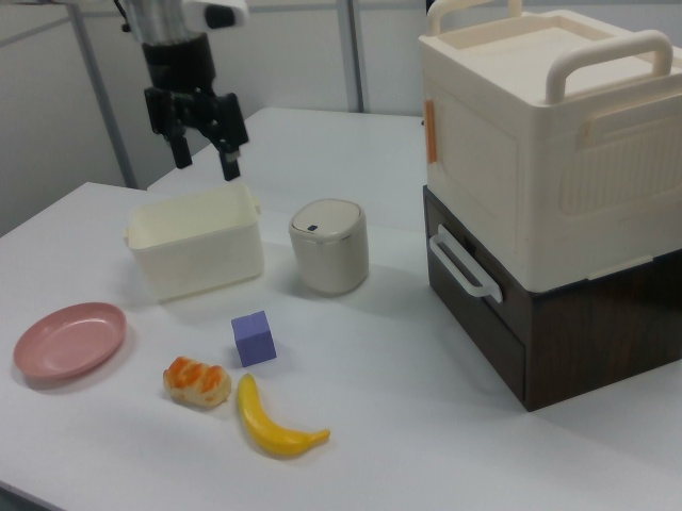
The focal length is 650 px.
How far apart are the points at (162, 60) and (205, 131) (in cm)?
9.1
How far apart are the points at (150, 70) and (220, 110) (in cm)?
9.2
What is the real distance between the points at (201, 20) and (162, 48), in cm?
7.1
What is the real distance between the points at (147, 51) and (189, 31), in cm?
5.8
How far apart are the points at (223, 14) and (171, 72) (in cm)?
8.7
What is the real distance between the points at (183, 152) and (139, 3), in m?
0.205
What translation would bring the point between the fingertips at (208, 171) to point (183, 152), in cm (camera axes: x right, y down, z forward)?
-3.5, -2.7, 1.7
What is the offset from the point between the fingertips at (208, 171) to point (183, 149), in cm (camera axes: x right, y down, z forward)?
-3.5, -3.1, 1.6
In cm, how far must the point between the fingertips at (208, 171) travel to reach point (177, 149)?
5.1
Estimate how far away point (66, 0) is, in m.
0.632
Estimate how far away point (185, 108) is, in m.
0.752
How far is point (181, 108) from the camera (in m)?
0.770
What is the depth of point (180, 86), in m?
0.726
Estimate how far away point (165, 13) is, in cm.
68.1
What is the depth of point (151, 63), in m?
0.723
